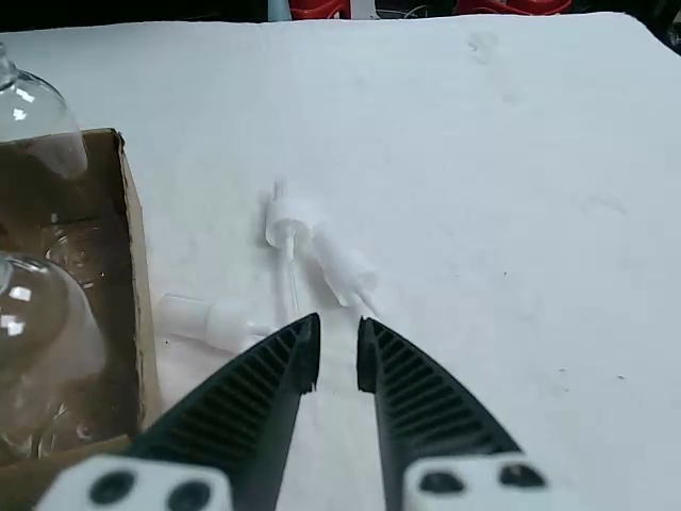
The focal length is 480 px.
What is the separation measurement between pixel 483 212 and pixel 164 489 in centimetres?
25.6

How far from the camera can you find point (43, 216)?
24.1 centimetres

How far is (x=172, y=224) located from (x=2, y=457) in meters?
0.133

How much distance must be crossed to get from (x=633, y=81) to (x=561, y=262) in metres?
0.234

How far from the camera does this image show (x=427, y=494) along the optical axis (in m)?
0.073

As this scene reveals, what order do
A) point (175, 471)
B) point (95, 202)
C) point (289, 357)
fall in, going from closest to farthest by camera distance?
point (175, 471) → point (289, 357) → point (95, 202)

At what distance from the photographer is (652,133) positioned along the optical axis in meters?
0.363

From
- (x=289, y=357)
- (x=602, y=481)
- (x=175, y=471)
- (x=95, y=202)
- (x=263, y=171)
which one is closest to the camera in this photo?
(x=175, y=471)

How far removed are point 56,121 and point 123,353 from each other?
3.93 inches

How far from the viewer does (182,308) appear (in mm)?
217

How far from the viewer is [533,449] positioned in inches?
8.18

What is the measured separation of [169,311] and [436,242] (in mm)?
148

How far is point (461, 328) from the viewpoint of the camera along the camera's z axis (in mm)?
242

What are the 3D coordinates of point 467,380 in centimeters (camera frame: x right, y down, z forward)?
(5.5, 5.8, 22.5)

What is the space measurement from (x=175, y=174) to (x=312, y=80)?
136 millimetres

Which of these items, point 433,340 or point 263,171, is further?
point 263,171

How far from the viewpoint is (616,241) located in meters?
0.289

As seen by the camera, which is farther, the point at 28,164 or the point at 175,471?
the point at 28,164

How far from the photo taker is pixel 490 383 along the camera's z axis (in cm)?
22.5

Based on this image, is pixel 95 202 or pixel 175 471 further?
pixel 95 202

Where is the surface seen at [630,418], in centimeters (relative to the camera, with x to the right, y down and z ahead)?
(12.8, 7.5, 22.0)

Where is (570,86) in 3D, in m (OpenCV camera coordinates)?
(0.180, -0.138, 0.393)

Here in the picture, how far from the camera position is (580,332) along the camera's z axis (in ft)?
0.810
